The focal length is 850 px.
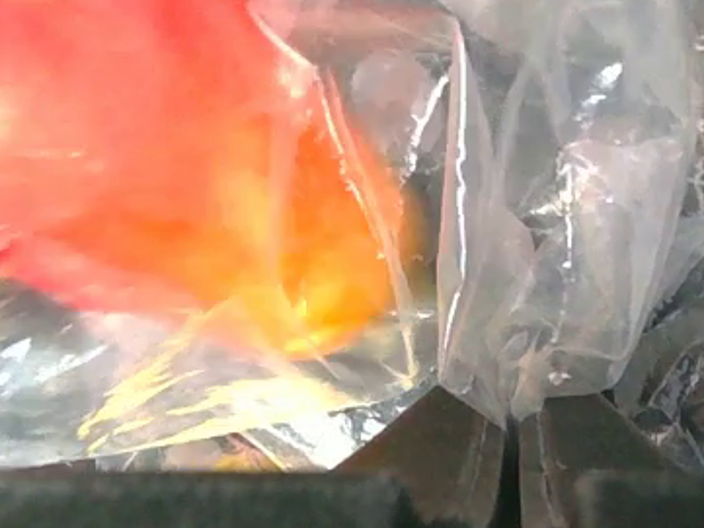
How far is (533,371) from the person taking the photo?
0.107m

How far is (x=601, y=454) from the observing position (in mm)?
80

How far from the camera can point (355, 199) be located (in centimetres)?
13.9

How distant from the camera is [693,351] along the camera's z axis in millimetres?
141

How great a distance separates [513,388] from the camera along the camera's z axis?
0.335 ft

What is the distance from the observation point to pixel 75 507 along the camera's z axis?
0.036 metres

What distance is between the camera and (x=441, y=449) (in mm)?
85

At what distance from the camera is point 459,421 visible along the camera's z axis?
9.2cm

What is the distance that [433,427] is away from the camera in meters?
0.091
